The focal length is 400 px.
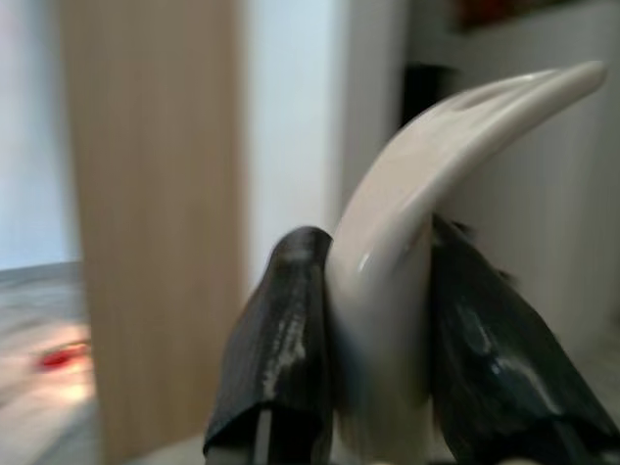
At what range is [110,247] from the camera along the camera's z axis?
36.11 inches

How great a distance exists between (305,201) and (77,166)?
50.3 centimetres

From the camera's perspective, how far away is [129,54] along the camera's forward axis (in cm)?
88.2

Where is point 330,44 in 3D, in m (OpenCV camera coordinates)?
(0.042, -0.383, 0.802)

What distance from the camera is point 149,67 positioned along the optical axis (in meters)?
0.90

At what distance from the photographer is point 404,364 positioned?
6.6 centimetres

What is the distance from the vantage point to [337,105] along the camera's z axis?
78.9 cm

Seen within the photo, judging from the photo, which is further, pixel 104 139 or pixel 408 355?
pixel 104 139

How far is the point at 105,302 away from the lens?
936 mm

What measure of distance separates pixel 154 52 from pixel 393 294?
3.315ft

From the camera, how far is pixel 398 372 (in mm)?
66

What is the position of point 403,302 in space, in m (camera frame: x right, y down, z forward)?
(0.015, 0.011, 0.062)

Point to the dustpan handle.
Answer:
[424,222]

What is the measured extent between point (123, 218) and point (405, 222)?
96.8 cm

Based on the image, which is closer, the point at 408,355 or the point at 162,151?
the point at 408,355

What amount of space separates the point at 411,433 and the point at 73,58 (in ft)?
3.33

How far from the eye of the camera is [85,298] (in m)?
0.91

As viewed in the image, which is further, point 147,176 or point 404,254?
point 147,176
